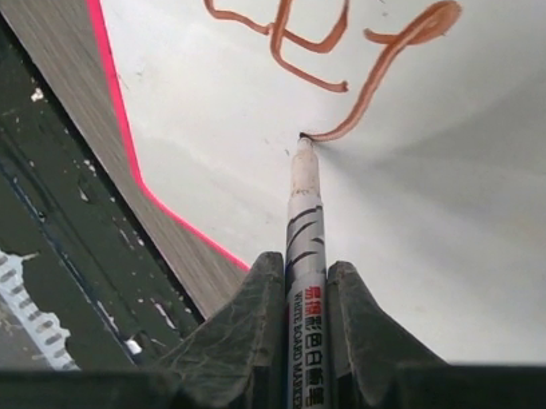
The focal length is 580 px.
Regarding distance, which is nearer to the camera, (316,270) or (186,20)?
(316,270)

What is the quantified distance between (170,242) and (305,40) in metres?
0.25

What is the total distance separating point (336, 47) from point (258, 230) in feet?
0.47

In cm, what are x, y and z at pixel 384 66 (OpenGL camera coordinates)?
(2.6, 3.2, -13.1)

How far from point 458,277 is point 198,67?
10.8 centimetres

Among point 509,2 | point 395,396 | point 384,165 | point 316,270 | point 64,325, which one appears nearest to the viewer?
point 395,396

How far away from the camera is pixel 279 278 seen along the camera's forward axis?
0.416ft

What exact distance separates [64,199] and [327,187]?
0.25 meters

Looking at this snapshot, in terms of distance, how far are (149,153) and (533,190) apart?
190 millimetres

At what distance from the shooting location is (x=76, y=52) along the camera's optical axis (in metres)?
0.36

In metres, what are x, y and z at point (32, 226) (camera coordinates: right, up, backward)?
(-0.162, -0.015, -0.407)

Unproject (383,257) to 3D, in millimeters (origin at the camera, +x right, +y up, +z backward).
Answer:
(40, -19, -207)

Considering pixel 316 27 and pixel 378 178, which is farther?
pixel 378 178

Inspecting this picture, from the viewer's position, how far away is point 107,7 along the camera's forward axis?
0.634 feet

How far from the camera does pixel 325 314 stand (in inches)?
4.76

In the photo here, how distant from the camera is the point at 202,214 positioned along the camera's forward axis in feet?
0.99

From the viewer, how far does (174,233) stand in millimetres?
375

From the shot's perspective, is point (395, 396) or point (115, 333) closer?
point (395, 396)

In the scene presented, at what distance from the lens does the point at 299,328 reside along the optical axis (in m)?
0.12

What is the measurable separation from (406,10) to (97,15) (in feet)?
0.41

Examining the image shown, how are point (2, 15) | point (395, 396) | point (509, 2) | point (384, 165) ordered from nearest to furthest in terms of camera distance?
point (395, 396)
point (509, 2)
point (384, 165)
point (2, 15)

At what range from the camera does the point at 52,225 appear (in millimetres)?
403

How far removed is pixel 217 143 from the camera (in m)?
0.23
